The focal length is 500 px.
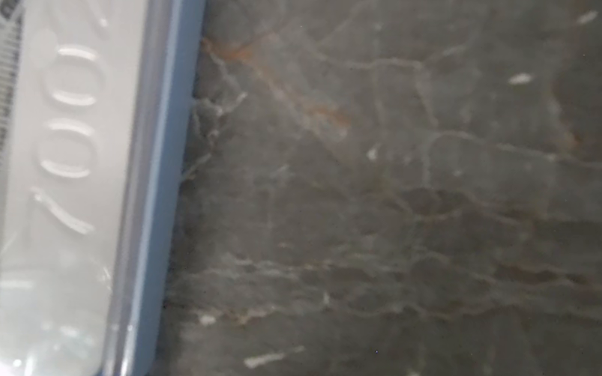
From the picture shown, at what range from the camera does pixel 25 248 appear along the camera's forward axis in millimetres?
71

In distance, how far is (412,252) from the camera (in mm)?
88

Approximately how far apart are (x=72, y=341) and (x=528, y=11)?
8.4 cm

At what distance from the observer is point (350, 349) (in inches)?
3.53

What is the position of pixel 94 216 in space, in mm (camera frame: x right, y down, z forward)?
(-31, 4, 72)

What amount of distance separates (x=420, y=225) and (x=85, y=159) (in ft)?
0.179

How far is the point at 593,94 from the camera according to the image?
0.085 meters

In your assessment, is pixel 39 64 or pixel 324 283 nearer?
pixel 39 64

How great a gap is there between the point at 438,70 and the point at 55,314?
0.070 m

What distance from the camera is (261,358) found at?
0.090 meters

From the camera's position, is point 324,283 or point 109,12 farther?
point 324,283

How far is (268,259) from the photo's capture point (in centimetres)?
8.9

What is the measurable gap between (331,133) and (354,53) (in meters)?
0.013

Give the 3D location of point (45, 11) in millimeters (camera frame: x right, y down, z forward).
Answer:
(-37, -24, 68)

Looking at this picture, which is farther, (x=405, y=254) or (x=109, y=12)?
(x=405, y=254)

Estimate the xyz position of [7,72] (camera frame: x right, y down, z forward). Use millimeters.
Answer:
(-45, -16, 70)

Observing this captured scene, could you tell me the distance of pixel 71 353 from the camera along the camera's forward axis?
73mm

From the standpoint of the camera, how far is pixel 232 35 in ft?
0.284

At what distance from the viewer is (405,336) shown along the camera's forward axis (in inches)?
3.51
